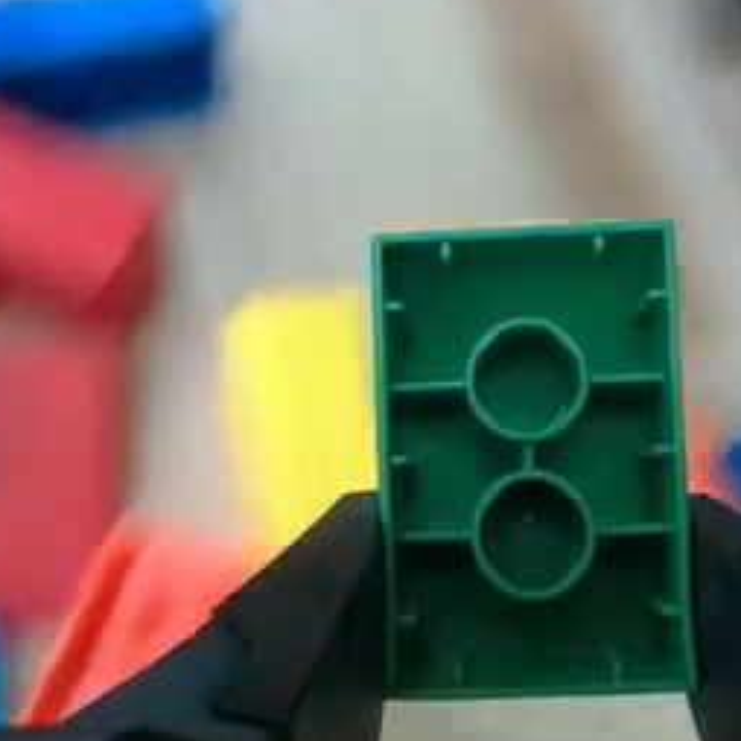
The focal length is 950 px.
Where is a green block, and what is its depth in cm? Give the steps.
Pixel: (535, 465)
Edge pixels: (523, 228), (540, 694)
Size in pixels = √((540 - 523)² + (694 - 228)²) = 466 px
Physical size ≈ 4.7 cm
Depth = focal length × physical size / size in pixels = 950 × 4.7 / 466 = 9.6 cm
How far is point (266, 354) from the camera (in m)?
0.20
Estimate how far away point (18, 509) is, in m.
0.19
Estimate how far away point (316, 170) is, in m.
0.26
